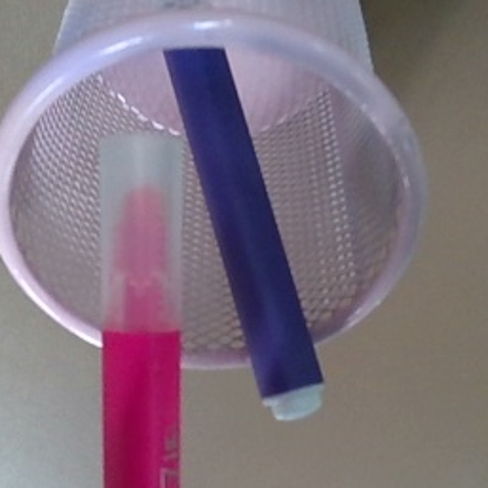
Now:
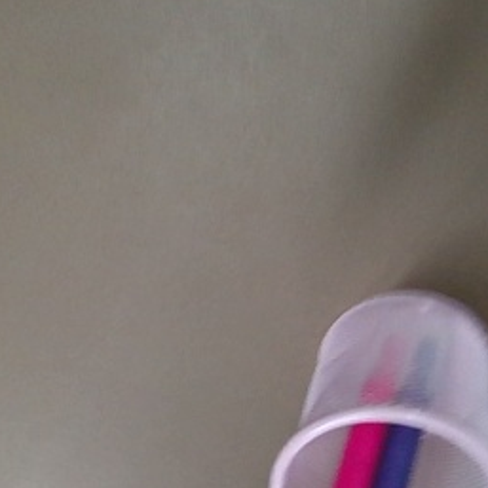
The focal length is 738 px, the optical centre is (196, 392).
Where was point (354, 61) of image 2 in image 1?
out of view
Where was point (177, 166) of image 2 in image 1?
out of view
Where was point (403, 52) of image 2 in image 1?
out of view
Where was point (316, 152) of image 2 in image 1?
out of view
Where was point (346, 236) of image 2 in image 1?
out of view
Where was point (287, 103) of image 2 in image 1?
out of view
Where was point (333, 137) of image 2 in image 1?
out of view
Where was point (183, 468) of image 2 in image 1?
out of view
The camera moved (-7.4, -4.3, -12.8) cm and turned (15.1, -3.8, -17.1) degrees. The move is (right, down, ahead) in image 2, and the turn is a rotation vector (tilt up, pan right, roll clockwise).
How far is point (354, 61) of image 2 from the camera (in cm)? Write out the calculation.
Same point in image 1: out of view, so can't triangulate
Depth: about 28.5 cm
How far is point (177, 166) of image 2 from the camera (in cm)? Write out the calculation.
Same point in image 1: out of view, so can't triangulate
Depth: about 33.0 cm
